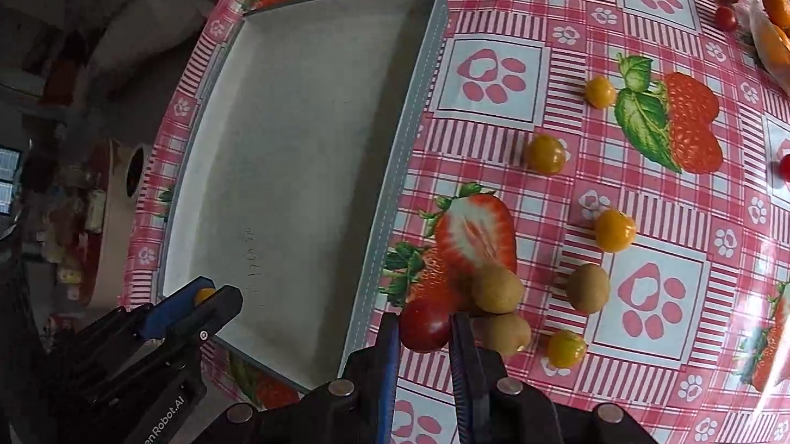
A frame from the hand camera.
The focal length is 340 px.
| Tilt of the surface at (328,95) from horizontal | 1° |
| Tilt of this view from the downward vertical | 23° |
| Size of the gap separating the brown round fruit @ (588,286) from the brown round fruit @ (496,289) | 0.02 m |
